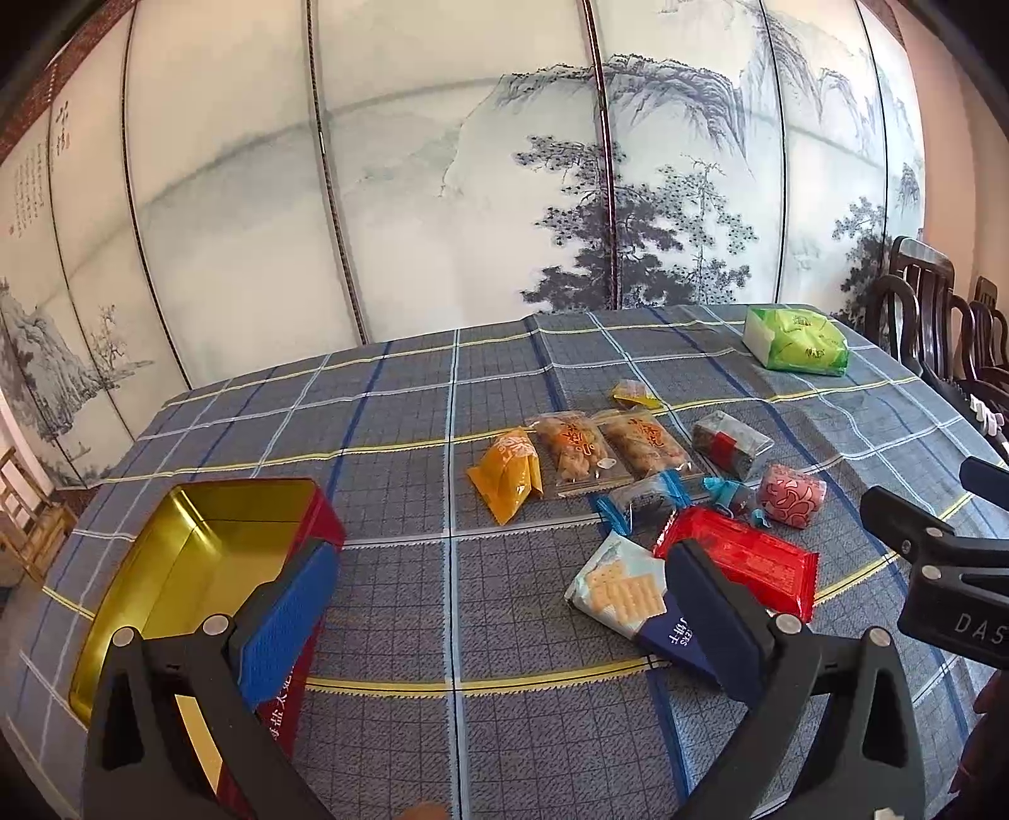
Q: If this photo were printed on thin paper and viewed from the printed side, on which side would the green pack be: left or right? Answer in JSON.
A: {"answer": "right"}
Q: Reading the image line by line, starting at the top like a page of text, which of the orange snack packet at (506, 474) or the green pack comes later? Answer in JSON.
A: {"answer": "the orange snack packet"}
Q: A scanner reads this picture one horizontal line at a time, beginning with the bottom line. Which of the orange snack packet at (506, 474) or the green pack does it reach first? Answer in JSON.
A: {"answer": "the orange snack packet"}
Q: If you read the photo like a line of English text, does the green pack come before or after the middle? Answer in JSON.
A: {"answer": "after"}
